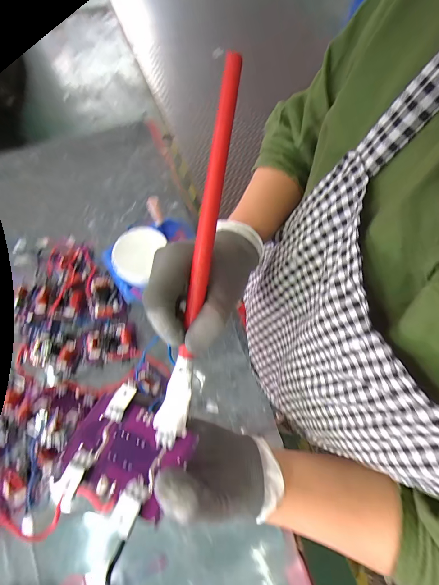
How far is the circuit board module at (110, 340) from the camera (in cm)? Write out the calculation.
Edges: (82, 342), (137, 342)
True size across the view ≈ 10.2 cm
Apparent size = 137 - 82 = 55 px
Focal length ≈ 280 px
Depth = focal length × true size / apparent size = 280 × 10.2 / 55 = 51.9 cm
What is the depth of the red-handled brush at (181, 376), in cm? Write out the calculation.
Edges: (240, 59), (165, 444)
True size across the view ≈ 28.9 cm
Apparent size = √((240 - 165)² + (444 - 59)²) = 392 px
Depth = focal length × true size / apparent size = 280 × 28.9 / 392 = 20.6 cm
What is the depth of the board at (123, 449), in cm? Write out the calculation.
Edges: (148, 404), (97, 509)
True size across the view ≈ 9.4 cm
Apparent size = √((148 - 97)² + (509 - 404)²) = 117 px
Depth = focal length × true size / apparent size = 280 × 9.4 / 117 = 22.5 cm
